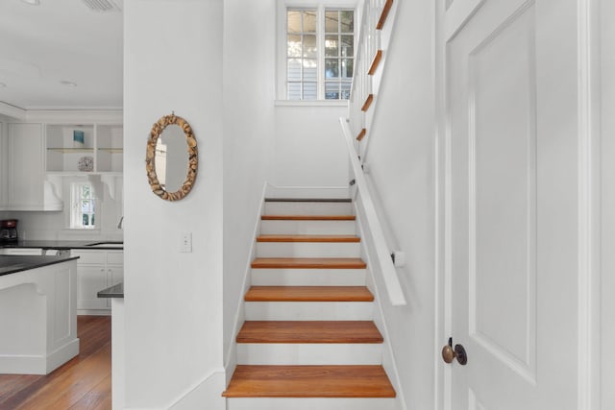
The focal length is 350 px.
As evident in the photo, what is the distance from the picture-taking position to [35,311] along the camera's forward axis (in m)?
2.90

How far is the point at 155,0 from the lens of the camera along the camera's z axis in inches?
72.0

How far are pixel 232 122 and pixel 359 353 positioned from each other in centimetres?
153

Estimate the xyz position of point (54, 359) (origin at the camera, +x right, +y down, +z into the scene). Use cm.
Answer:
(-217, 133, 298)

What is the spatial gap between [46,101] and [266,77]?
122 inches

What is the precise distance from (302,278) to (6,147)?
15.8 feet

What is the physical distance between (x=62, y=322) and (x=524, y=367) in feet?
11.9

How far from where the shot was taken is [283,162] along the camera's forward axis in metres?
4.21

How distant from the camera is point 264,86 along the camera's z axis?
341 centimetres

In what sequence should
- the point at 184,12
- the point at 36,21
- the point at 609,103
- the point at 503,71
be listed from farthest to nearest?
1. the point at 36,21
2. the point at 184,12
3. the point at 503,71
4. the point at 609,103

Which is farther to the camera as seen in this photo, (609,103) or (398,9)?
(398,9)

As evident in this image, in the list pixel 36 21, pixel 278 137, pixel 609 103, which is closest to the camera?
pixel 609 103

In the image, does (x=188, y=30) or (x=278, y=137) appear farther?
(x=278, y=137)

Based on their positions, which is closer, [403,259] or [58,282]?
[403,259]

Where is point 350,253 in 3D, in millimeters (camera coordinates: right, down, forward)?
(341, 384, 2775)

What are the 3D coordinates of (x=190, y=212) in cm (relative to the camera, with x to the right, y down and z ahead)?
(-62, 4, 183)

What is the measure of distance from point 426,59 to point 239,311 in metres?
1.68

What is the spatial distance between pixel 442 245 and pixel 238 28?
1.84m

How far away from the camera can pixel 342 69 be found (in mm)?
4453

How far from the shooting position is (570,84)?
619 mm

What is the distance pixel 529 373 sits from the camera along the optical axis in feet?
2.45

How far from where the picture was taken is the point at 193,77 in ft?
6.02

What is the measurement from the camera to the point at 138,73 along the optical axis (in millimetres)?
1850
